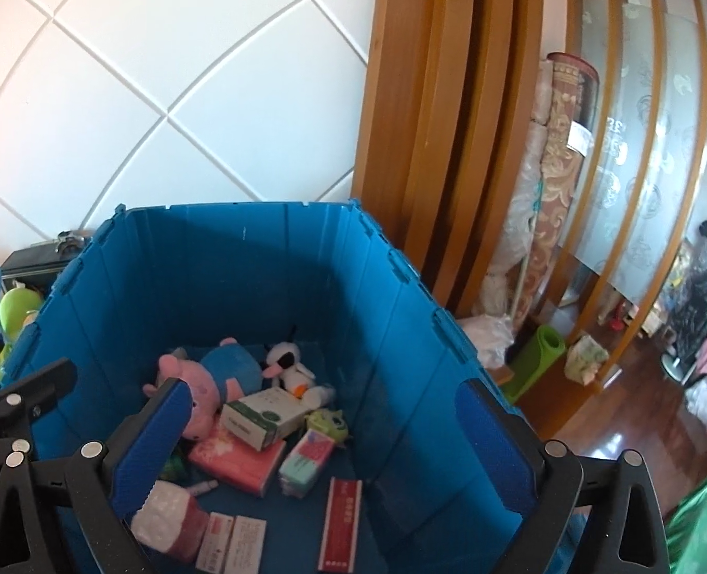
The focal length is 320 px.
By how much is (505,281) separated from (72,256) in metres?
1.241

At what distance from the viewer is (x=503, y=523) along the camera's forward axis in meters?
0.168

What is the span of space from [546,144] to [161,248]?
1088mm

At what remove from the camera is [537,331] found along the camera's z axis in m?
1.090

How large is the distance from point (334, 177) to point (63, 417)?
738 mm

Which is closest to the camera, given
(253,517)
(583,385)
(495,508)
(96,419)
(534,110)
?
(495,508)

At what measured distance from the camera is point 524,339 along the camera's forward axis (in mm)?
1212

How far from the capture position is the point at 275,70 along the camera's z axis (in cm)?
56.0

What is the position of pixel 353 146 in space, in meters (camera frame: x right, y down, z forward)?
(0.005, -0.348, 0.738)

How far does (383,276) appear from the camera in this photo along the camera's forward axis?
38.8 cm

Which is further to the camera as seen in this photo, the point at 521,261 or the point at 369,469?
the point at 521,261

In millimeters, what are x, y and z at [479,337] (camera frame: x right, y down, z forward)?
(383, 150, 912)

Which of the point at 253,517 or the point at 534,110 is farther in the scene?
the point at 534,110

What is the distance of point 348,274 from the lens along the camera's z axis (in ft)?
1.629

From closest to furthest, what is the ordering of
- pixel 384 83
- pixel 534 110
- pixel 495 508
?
pixel 495 508 < pixel 384 83 < pixel 534 110

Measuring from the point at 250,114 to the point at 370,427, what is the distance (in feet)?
2.113

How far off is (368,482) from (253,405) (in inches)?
7.70

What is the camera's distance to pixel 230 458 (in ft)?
1.186

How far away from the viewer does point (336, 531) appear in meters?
0.322

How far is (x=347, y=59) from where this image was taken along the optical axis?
604mm

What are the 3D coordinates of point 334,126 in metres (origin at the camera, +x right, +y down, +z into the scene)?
(-0.038, -0.381, 0.691)

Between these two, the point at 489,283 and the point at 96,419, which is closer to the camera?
the point at 96,419

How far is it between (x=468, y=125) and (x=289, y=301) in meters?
0.593
